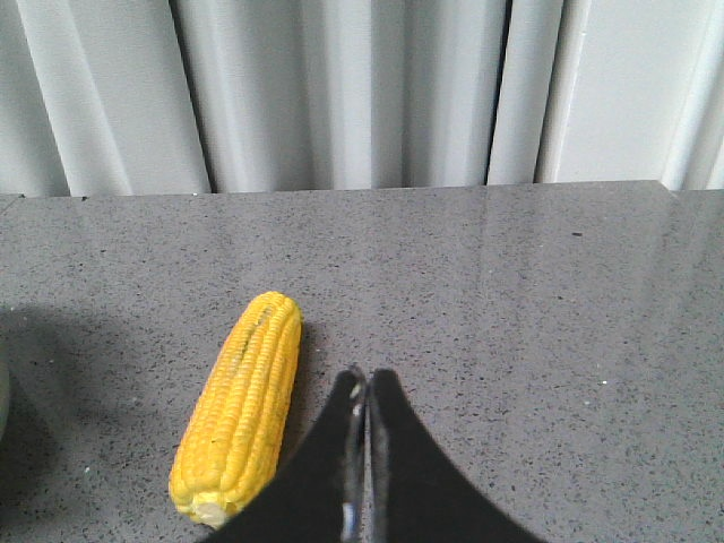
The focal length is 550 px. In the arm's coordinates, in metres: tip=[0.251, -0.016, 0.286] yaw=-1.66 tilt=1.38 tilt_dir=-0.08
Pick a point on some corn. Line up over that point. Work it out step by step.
Corn: at (227, 455)
Going straight down, the gripper lands: below the picture
Error right in the picture ~ -0.072 m
Error up in the picture ~ 0.092 m
Picture right, in the arm's axes = (cos(yaw), sin(yaw)) = (cos(-1.66), sin(-1.66)) = (-0.089, -0.996)
Picture up, in the arm's axes = (-sin(yaw), cos(yaw)) = (0.996, -0.089)
Move = error right * picture right + error up * picture up = -0.072 * (-0.089, -0.996) + 0.092 * (0.996, -0.089) = (0.098, 0.064) m
Target = tip + move = (0.251, -0.016) + (0.098, 0.064) = (0.349, 0.048) m
Distance to move = sqrt(0.098**2 + 0.064**2) = 0.117 m
Lined up before moving (within 0.02 m)? 0.117 >= 0.02, so no
